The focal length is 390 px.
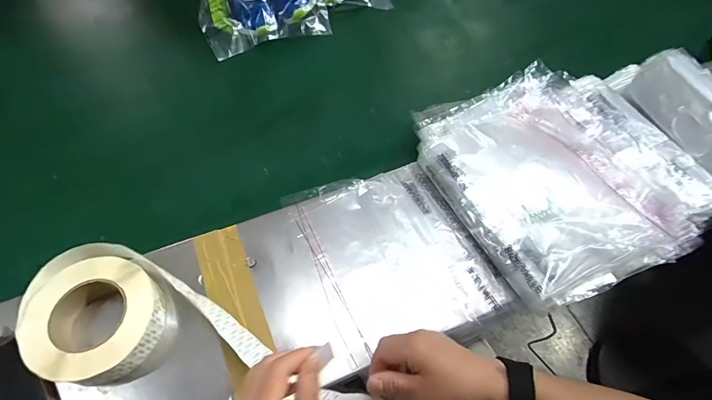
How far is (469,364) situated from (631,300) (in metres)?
0.975

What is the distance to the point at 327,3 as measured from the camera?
2.609 feet

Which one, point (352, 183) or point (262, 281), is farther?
point (352, 183)

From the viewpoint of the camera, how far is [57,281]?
17.14 inches

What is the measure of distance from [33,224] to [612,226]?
788 mm

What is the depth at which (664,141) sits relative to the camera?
24.31 inches

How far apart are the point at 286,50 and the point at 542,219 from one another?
1.818 feet

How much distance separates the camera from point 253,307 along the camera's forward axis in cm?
48.0

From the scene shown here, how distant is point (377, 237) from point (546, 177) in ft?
0.793

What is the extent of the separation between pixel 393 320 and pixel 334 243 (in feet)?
0.425

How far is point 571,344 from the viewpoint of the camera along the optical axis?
1.233 meters

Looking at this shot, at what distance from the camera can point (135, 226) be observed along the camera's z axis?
59.5 cm

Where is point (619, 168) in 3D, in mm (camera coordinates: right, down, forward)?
(373, -44, 566)

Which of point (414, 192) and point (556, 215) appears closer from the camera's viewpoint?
point (556, 215)

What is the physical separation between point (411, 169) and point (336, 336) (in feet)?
0.890

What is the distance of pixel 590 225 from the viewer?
50.2cm

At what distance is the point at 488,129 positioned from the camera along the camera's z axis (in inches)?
23.46

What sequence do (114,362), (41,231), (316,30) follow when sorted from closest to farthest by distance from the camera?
(114,362) < (41,231) < (316,30)

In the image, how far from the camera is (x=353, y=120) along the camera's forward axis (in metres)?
0.679

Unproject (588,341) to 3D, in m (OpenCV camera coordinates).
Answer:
(0.745, 0.454, 1.256)

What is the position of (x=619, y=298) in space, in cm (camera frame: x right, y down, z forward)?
(73.2, 27.4, 109.7)

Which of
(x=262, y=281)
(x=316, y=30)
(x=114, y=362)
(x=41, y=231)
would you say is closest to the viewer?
(x=114, y=362)

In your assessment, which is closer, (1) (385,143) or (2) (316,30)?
(1) (385,143)
